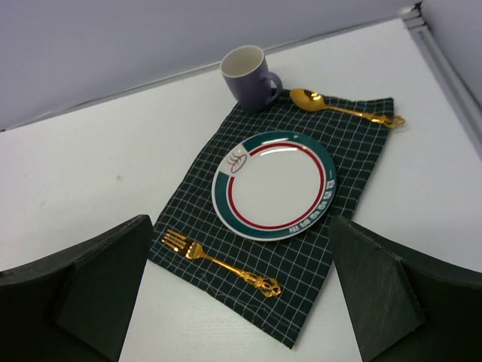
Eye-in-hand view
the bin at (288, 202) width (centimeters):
not in frame
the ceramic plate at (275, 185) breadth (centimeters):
20
